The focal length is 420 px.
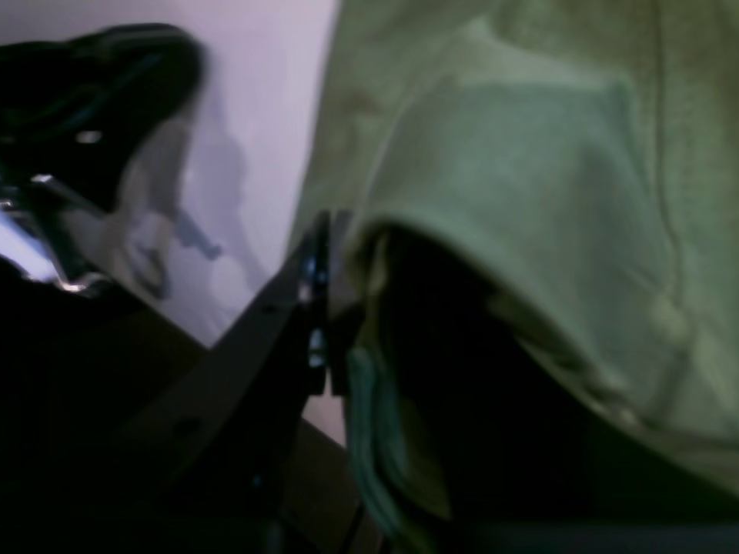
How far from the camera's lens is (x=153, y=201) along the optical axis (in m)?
0.262

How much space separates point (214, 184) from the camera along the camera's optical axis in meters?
0.234

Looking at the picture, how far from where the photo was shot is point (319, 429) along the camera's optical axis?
25.7 centimetres

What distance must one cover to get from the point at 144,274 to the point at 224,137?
0.426ft

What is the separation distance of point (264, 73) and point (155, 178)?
105mm

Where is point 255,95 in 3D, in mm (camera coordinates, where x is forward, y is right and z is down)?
(202, -55, -87)

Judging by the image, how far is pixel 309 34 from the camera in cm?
18.0

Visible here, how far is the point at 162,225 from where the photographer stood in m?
0.265

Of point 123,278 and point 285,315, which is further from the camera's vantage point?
point 123,278

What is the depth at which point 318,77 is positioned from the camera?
0.595ft

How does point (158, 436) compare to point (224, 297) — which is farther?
point (224, 297)

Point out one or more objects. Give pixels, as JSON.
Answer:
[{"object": "t-shirt", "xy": [566, 193]}]

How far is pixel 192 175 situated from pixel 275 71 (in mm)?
83

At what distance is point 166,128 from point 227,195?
0.053 m

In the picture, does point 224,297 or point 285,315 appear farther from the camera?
point 224,297

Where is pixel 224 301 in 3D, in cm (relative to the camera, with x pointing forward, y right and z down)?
(26.3, -9.1, 1.5)

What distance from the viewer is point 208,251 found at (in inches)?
10.04

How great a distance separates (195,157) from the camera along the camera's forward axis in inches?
9.21
